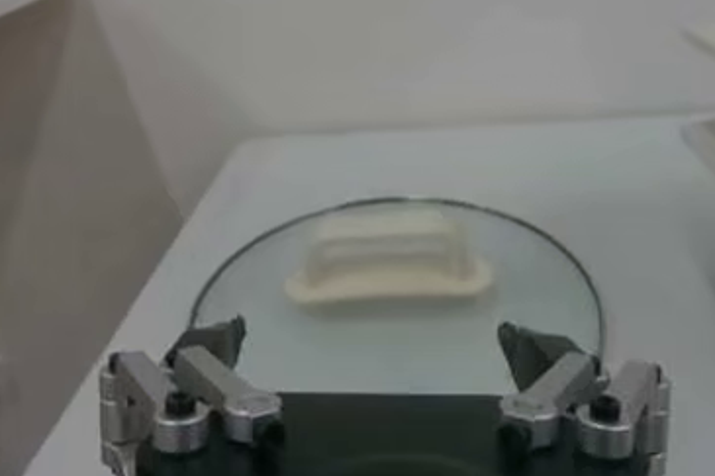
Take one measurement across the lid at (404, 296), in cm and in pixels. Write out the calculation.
True span: about 27.0 cm
Edge pixels: (200, 296), (596, 296)
Apparent span = 596 - 200 = 396 px
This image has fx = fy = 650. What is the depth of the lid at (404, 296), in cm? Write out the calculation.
Depth = focal length * true span / apparent span = 650 * 27.0 / 396 = 44.3 cm
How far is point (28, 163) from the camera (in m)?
0.794
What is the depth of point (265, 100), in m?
0.713
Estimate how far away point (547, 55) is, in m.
0.651
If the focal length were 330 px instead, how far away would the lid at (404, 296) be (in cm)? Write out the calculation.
Depth = focal length * true span / apparent span = 330 * 27.0 / 396 = 22.5 cm
